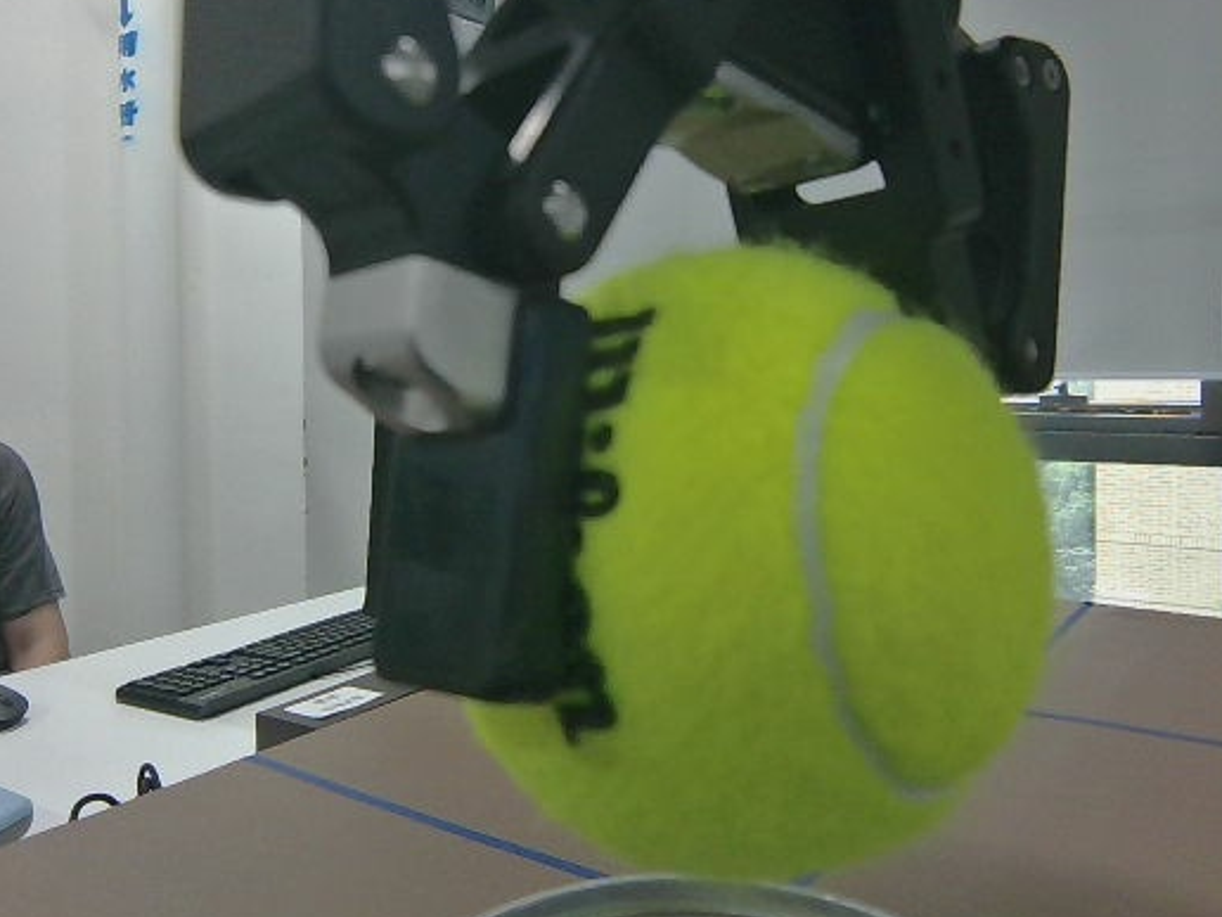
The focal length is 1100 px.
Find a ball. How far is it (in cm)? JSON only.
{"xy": [818, 558], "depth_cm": 12.0}
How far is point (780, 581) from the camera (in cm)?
11.9
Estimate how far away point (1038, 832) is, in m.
0.65
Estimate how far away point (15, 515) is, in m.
1.54
